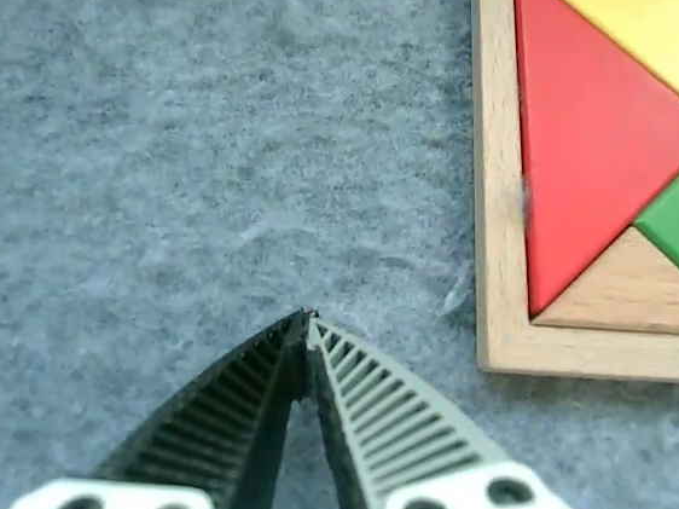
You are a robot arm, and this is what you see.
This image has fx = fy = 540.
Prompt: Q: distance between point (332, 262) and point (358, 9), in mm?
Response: 76

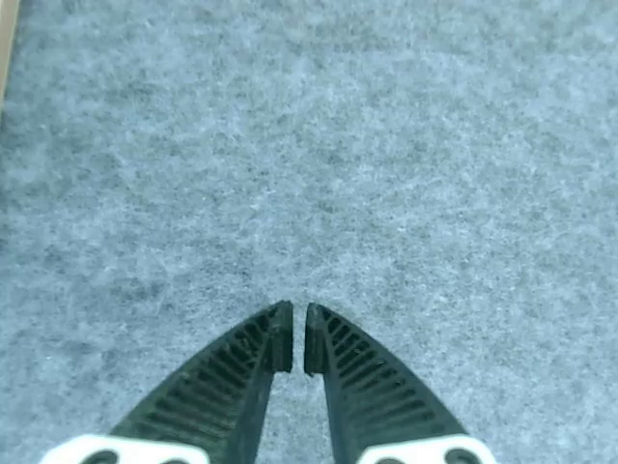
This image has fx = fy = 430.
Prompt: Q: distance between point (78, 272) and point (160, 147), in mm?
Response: 48

